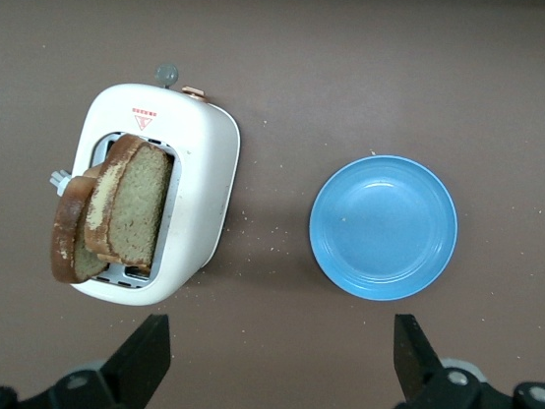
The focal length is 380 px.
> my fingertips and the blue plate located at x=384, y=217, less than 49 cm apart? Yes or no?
Yes
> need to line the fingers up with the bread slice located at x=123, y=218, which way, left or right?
Left, no doubt.
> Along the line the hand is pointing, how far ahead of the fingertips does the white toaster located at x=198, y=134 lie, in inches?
It's 8.4 in.
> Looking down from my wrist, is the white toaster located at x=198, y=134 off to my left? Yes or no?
Yes
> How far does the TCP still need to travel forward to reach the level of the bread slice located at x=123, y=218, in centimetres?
14.7 cm along the approach axis.
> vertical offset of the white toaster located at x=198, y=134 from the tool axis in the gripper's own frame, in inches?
Go 3.4 in up.
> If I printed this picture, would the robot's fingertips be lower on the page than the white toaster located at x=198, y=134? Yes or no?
Yes.
